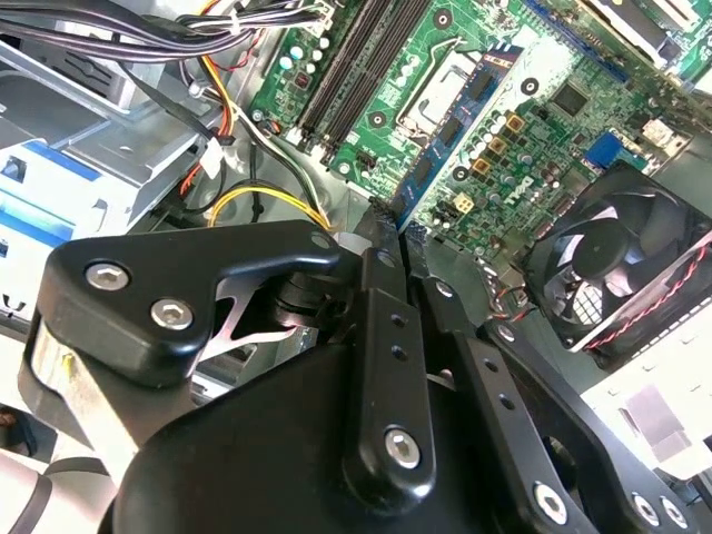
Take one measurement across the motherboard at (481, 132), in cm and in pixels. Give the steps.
Real size ≈ 27.5 cm
Edge pixels: (273, 132), (689, 132)
Size in the image = 689 - 273 = 416 px
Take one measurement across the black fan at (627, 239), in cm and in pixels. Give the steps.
Real size ≈ 9.2 cm
Edge pixels: (551, 321), (670, 194)
Size in the image = √((670 - 551)² + (321 - 194)²) = 174 px
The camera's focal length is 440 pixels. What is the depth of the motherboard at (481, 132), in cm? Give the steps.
Depth = focal length × real size / size in the image = 440 × 27.5 / 416 = 29.1 cm
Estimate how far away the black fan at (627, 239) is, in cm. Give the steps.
Depth = focal length × real size / size in the image = 440 × 9.2 / 174 = 23.3 cm
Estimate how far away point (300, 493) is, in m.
0.059
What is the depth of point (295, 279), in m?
0.110
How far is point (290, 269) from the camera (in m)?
0.106
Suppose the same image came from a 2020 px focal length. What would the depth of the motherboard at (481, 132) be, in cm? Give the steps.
Depth = focal length × real size / size in the image = 2020 × 27.5 / 416 = 133.5 cm
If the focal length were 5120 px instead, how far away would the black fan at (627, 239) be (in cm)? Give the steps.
Depth = focal length × real size / size in the image = 5120 × 9.2 / 174 = 270.7 cm
